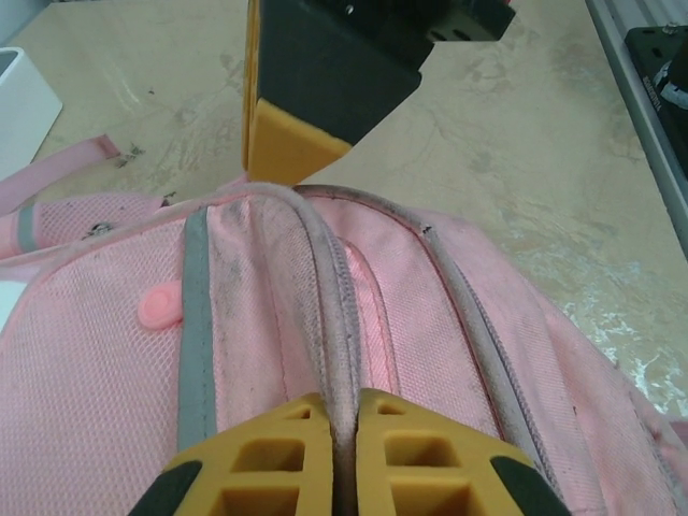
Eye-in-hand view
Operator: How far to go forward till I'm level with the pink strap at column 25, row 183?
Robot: about 28.8cm
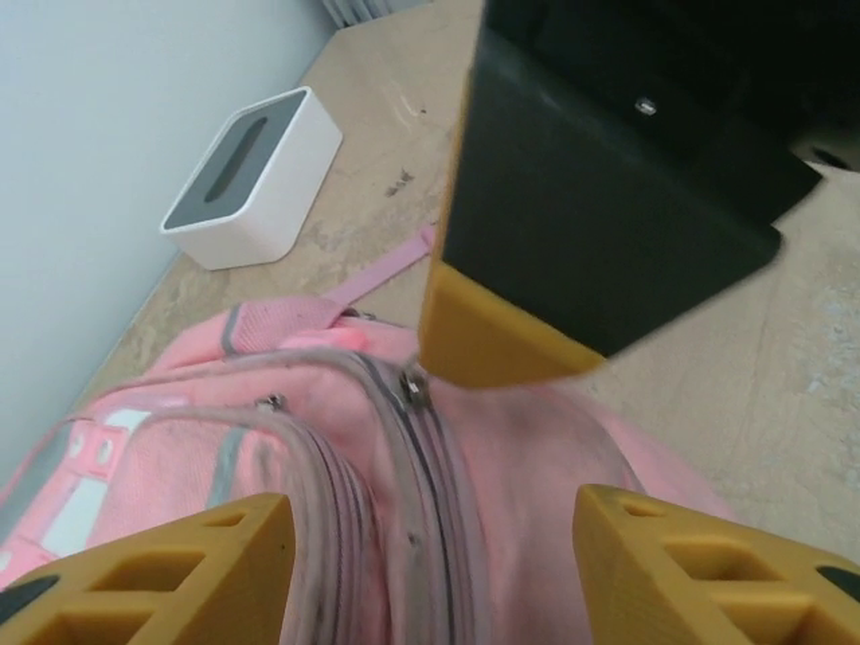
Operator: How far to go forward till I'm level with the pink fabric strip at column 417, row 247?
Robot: about 32.2cm
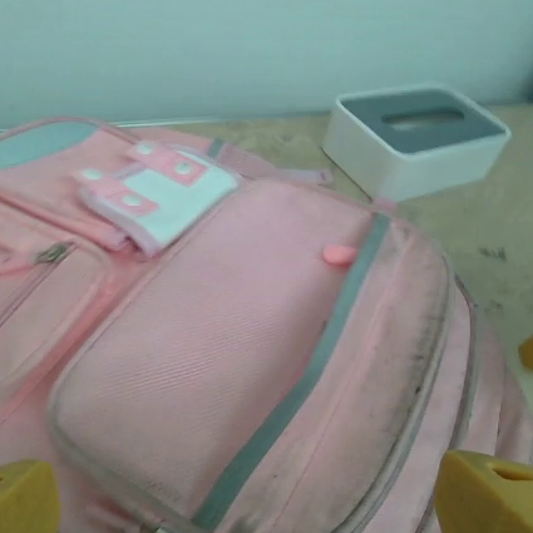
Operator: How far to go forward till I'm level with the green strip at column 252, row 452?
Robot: about 8.0cm
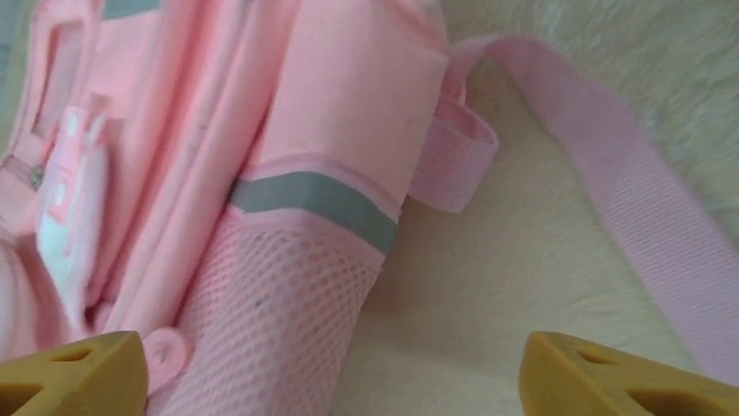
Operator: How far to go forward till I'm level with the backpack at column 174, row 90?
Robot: about 11.2cm
